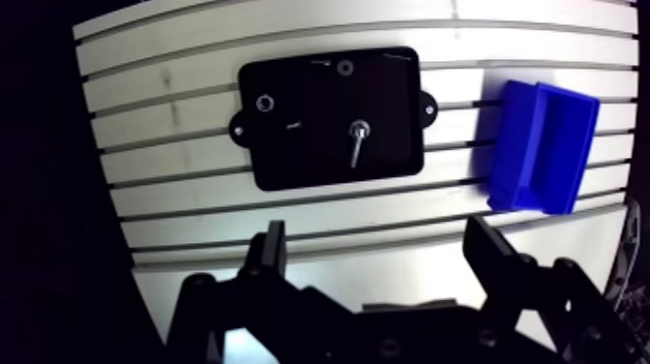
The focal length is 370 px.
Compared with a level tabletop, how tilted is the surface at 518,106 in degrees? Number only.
89
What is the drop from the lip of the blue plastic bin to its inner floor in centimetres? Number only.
7.4
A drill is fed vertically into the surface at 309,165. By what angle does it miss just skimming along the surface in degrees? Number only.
87
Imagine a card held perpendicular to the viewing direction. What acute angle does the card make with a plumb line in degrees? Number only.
69
